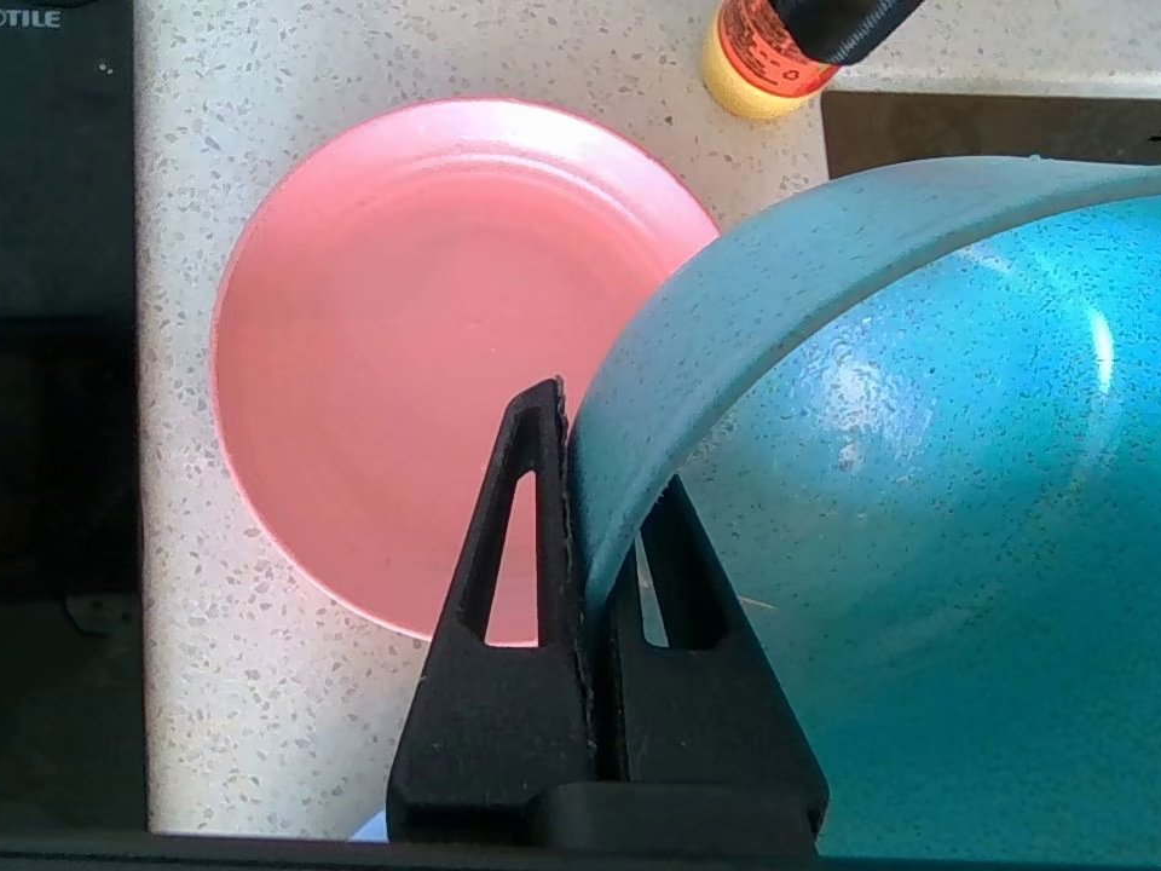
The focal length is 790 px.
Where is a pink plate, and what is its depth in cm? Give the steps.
Position in the image: (455, 255)
Opposite edges: (267, 528), (565, 113)
Apparent size = sqrt((565 - 267)^2 + (528 - 113)^2) = 511 px
True size: about 19.6 cm
Depth = focal length * true size / apparent size = 790 * 19.6 / 511 = 30.3 cm
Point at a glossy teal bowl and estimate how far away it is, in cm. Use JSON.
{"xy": [939, 373], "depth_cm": 15.0}
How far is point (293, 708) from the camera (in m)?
0.286
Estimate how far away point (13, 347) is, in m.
0.285
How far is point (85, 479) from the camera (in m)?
0.284
